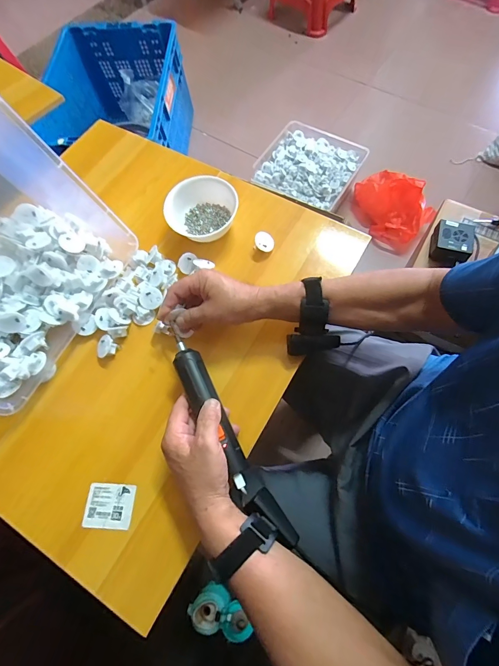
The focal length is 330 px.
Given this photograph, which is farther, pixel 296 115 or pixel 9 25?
pixel 9 25

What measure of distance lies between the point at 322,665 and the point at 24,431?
1.447 ft

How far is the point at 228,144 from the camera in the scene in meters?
1.290

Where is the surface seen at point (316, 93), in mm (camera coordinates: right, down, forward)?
(295, -1043, 1397)

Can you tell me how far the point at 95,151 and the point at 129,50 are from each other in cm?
76.2

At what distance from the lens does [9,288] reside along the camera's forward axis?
490 mm

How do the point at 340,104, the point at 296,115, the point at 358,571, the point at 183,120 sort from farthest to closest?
the point at 296,115 → the point at 340,104 → the point at 183,120 → the point at 358,571

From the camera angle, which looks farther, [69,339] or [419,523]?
[69,339]

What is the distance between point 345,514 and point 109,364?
0.401 metres

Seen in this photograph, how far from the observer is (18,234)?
50.3 centimetres

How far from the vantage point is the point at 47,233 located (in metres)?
0.521

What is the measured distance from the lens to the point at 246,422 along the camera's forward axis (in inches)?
17.72

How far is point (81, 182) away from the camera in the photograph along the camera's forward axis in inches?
17.61

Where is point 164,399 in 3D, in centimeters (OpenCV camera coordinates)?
(-11.4, 9.1, 48.0)

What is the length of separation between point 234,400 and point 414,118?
1443mm

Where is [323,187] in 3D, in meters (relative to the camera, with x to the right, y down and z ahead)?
(0.236, -0.459, 1.017)

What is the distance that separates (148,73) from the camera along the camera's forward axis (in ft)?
3.859

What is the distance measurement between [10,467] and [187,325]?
0.285 metres

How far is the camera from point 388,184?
3.224 feet

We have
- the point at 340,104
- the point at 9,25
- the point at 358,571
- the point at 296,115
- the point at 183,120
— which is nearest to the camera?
the point at 358,571

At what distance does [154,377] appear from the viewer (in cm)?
49.4

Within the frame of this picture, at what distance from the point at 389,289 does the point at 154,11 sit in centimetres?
190.0

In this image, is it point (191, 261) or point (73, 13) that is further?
point (73, 13)
